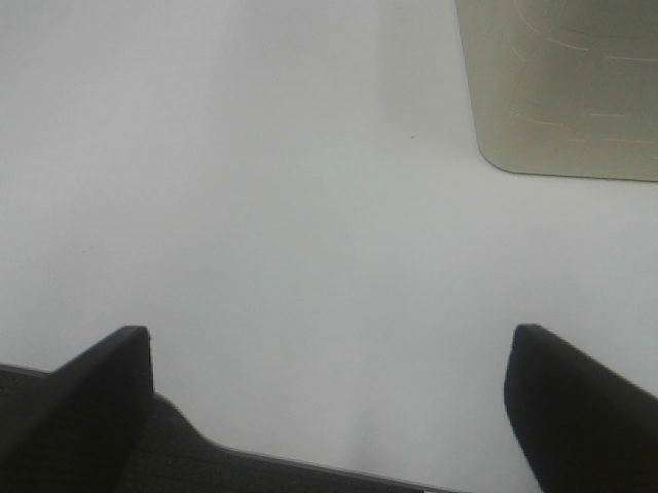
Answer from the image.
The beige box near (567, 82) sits 30 cm from the gripper's fingertips.
